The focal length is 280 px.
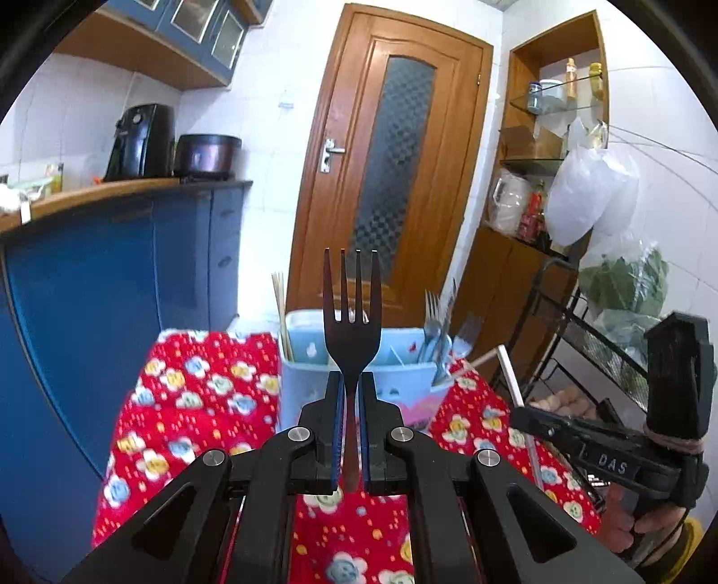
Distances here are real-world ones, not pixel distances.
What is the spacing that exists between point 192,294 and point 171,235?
29.0 cm

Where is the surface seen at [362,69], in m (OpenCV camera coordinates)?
(0.045, -1.205, 1.018)

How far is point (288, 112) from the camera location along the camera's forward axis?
1111 millimetres

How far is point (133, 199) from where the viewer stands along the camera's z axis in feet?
1.504

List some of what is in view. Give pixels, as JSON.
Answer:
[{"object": "dark plastic fork", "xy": [351, 324]}]

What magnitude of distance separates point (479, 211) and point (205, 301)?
140.8 centimetres

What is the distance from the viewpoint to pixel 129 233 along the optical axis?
18.83 inches

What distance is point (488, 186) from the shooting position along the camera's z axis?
121.3 cm

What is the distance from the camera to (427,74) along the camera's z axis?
103.5 cm

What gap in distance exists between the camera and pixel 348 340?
0.125 m

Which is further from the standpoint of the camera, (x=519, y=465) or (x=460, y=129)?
(x=460, y=129)

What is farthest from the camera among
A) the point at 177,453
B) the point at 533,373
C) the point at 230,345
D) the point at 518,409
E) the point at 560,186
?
the point at 533,373

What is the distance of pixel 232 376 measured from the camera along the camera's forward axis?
376 mm

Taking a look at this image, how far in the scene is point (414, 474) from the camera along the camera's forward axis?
60 mm

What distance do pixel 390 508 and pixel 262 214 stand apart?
1399 mm

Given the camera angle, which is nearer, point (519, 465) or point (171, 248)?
point (519, 465)

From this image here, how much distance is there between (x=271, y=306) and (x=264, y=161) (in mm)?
809

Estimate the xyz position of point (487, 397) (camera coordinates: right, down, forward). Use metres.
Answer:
(0.236, 0.157, 0.432)
